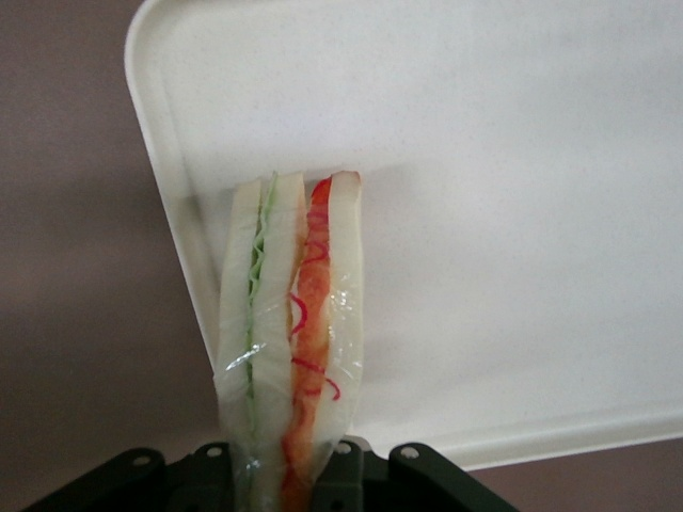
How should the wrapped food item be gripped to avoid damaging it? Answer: Gently, without squeezing it.
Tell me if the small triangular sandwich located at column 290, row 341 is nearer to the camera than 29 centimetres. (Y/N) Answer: Y.
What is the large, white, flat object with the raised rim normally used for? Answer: Holding or carrying items.
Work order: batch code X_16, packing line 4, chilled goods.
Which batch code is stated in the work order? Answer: X_16
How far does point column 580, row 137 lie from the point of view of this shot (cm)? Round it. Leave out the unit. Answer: 20
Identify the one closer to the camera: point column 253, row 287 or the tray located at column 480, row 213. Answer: point column 253, row 287
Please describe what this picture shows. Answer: A dark gripper is at a plastic-wrapped sandwich with green and red fillings, over a white tray on a brownish surface.
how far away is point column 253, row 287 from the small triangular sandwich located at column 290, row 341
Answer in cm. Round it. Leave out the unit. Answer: 2
